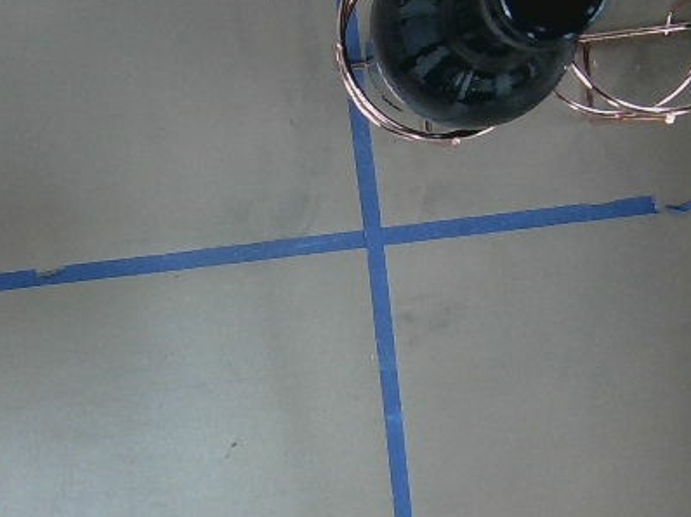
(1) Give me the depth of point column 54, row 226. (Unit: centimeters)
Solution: 44.3 cm
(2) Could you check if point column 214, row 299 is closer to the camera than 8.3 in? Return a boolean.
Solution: false
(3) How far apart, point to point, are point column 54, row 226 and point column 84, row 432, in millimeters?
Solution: 120 mm
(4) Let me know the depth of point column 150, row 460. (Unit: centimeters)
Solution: 46.2 cm
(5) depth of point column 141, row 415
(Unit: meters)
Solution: 0.458 m
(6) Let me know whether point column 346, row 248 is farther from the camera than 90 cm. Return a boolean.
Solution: false
